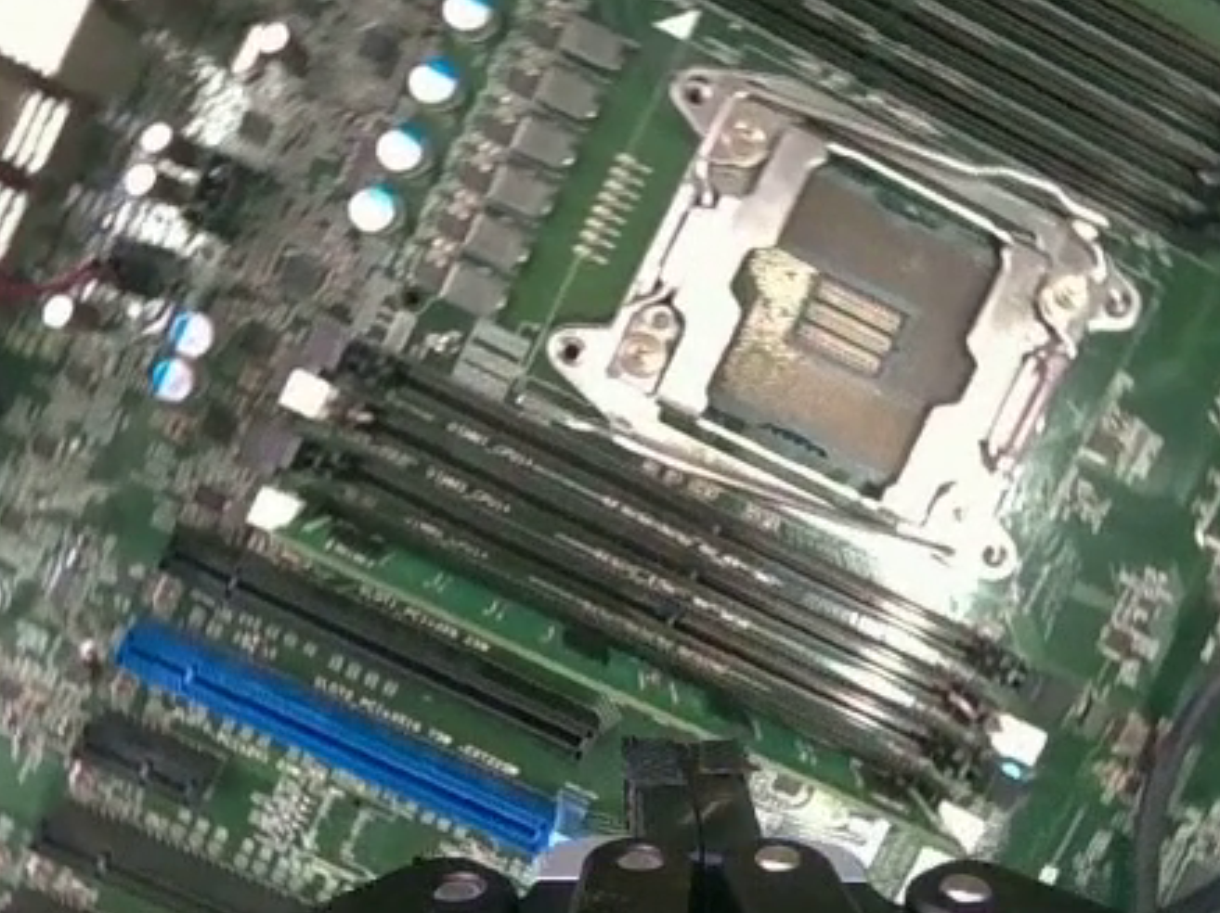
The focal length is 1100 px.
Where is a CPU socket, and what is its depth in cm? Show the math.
Location: (845, 338)
Edge pixels: (775, 500), (917, 140)
Span in pixels = sqrt((917 - 775)^2 + (500 - 140)^2) = 387 px
True span ≈ 7.6 cm
Distance from the camera = focal length * true span / span in pixels = 1100 * 7.6 / 387 = 21.6 cm
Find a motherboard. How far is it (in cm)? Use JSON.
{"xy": [694, 276], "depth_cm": 21.0}
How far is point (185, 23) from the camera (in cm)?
21.0
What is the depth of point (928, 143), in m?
0.218
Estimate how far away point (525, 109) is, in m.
0.214
